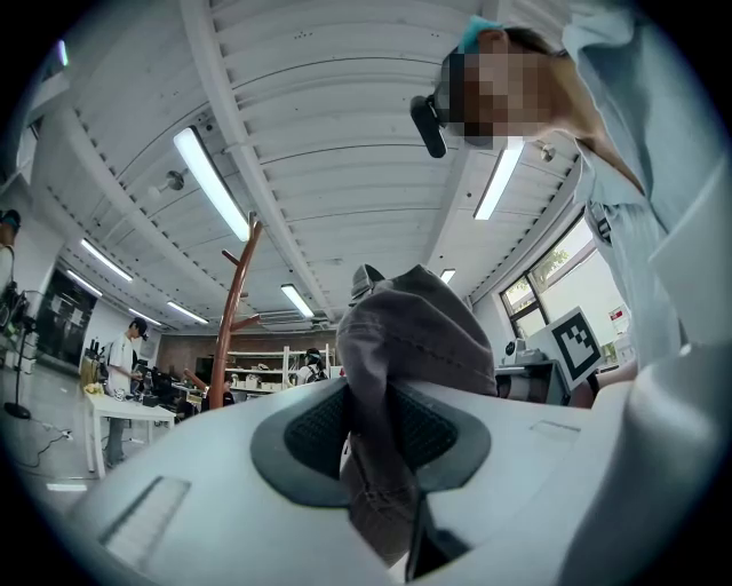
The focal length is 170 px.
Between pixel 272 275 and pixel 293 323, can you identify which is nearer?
pixel 272 275

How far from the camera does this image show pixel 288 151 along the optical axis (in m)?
1.239

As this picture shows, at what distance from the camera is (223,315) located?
40.1 centimetres

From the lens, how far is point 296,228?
2039 mm

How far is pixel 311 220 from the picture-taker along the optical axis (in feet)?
6.442

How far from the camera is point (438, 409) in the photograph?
6.4 centimetres

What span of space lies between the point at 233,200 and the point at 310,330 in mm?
3976

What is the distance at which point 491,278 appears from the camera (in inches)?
139.83

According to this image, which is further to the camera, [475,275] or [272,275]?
[475,275]

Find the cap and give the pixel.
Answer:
[394, 366]

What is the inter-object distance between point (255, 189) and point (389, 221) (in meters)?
1.542

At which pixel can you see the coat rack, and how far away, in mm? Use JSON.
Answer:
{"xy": [232, 309], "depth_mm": 420}

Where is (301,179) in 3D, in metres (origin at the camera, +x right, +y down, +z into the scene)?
(-0.652, -1.135, 1.498)

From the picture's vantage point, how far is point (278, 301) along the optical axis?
12.146ft

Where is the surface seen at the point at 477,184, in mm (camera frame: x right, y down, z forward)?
(1311, -1264, 1639)

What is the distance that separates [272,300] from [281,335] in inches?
58.84

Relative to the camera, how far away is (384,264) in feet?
9.417

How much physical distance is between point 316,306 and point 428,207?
3112mm
